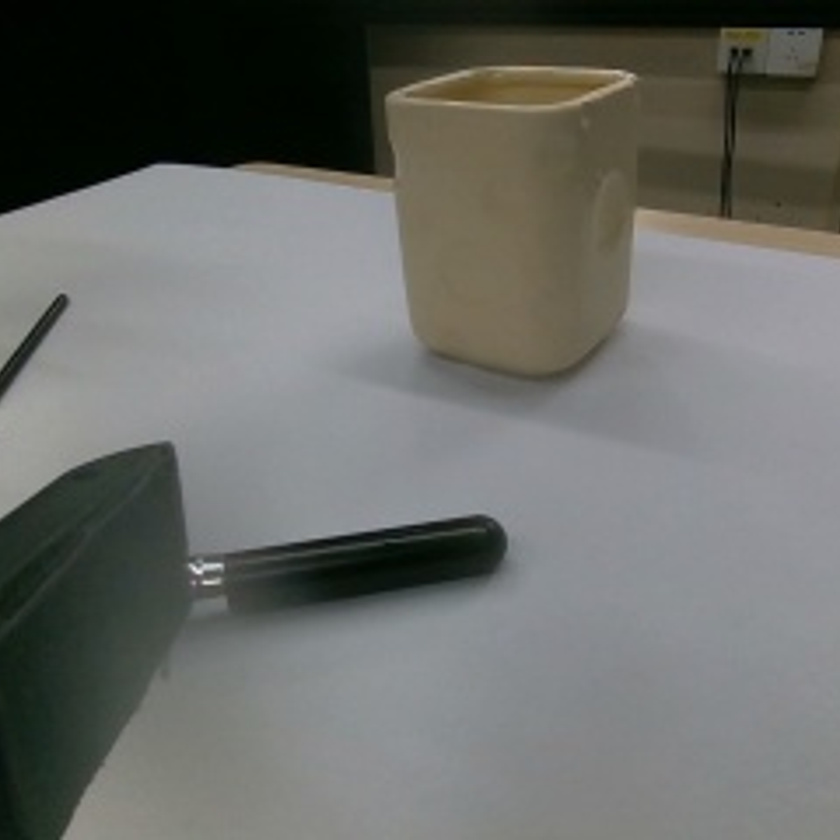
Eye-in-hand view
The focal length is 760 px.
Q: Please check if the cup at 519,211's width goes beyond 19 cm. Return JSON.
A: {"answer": false}
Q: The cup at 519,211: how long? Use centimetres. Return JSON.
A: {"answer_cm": 13.4}
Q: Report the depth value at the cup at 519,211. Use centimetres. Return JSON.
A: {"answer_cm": 27.2}
